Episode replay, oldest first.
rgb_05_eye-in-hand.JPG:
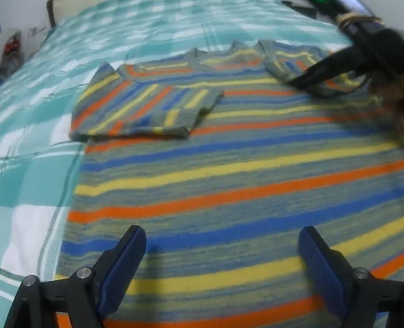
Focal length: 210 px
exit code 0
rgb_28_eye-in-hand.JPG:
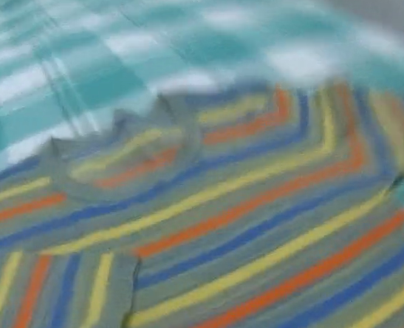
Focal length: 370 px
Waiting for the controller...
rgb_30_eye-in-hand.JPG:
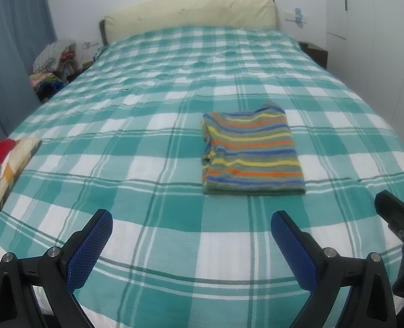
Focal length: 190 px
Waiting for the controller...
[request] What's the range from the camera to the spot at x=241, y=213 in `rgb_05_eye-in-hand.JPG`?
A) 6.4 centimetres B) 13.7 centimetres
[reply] B) 13.7 centimetres
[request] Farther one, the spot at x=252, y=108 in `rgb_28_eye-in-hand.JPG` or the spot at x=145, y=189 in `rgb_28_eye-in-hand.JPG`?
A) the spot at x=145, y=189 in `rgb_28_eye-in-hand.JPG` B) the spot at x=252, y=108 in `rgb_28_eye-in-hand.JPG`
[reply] B) the spot at x=252, y=108 in `rgb_28_eye-in-hand.JPG`
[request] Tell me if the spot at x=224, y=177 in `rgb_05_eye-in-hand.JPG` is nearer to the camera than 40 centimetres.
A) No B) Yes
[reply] B) Yes
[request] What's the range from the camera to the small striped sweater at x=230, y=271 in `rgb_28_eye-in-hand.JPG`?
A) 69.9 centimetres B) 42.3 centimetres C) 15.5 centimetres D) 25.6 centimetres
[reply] D) 25.6 centimetres
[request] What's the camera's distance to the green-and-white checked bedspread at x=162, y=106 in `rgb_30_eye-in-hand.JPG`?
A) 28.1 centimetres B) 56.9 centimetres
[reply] B) 56.9 centimetres
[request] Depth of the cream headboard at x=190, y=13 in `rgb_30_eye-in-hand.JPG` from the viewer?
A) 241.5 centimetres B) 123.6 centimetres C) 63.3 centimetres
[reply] B) 123.6 centimetres
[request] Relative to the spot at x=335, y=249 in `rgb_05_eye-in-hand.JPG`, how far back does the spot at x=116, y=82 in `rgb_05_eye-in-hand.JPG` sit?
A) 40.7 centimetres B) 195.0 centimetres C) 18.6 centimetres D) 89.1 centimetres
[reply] C) 18.6 centimetres
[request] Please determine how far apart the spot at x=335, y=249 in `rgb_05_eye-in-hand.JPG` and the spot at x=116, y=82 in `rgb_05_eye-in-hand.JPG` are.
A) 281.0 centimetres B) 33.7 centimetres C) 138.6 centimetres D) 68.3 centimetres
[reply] B) 33.7 centimetres
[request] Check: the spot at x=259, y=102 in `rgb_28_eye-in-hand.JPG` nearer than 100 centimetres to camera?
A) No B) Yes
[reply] B) Yes
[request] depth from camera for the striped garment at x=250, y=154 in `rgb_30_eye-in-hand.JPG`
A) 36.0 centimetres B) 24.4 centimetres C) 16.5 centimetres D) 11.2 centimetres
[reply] A) 36.0 centimetres
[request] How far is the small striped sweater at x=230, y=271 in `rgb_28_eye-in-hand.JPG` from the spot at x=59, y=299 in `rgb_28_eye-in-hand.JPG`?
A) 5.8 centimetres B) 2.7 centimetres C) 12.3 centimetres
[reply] C) 12.3 centimetres
